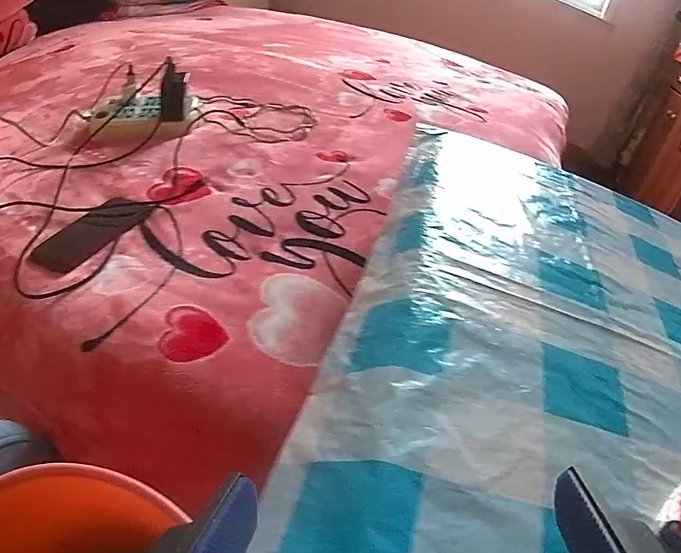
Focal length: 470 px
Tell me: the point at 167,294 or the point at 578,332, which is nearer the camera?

the point at 578,332

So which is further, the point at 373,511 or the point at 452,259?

the point at 452,259

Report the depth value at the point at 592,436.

about 20.9cm

